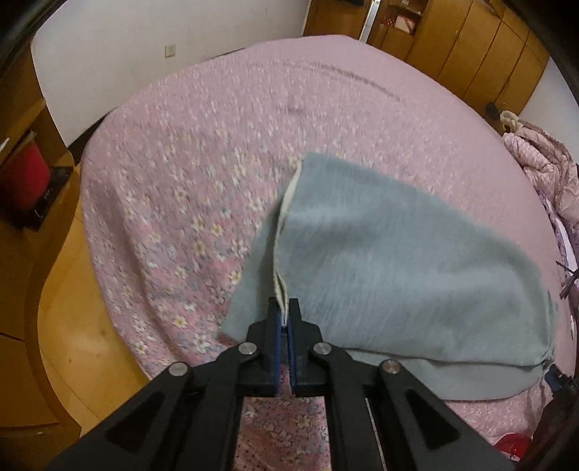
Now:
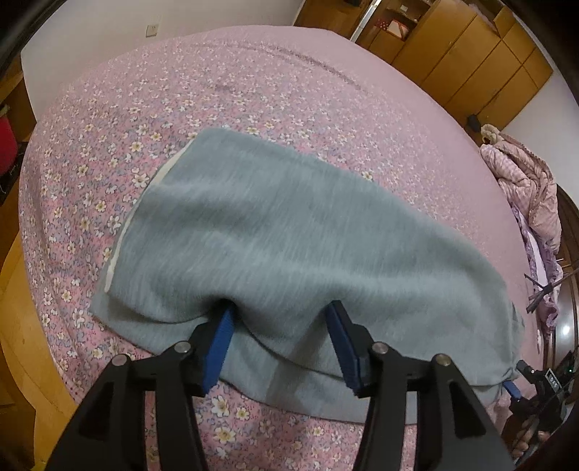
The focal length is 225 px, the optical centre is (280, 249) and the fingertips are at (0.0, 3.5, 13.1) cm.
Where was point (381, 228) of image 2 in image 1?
[450, 236]
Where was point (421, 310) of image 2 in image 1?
[484, 302]
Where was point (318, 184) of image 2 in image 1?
[404, 204]
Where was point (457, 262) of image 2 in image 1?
[505, 258]
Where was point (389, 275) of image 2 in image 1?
[461, 277]
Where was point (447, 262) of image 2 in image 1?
[498, 259]
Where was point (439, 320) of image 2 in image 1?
[496, 309]
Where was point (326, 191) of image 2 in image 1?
[410, 209]
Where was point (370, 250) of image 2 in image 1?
[446, 257]
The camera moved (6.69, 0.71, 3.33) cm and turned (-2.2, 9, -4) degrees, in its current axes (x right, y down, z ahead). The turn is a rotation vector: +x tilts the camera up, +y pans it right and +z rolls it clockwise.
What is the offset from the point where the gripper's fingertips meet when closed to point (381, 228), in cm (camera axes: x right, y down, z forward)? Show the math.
Same point in image 1: (450, 236)
Lens distortion: too large to triangulate
Estimated depth ~ 15.8 cm
Right of the camera ~ 7.7 cm
Down from the camera ~ -1.6 cm
From the fingertips = (right, down, depth) - fingertips = (7.7, -1.6, 15.8) - (0.0, 3.5, 13.1) = (7.7, -5.1, 2.7) cm
Between the fingers? no
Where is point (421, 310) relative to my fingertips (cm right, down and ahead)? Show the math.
Same point in image 1: (484, 302)
Lens distortion: too large to triangulate
Estimated depth ~ 14.9 cm
Right of the camera ~ 11.3 cm
Down from the camera ~ 4.9 cm
From the fingertips = (right, down, depth) - fingertips = (11.3, 4.9, 14.9) - (0.0, 3.5, 13.1) = (11.3, 1.4, 1.8) cm
Between the fingers? no
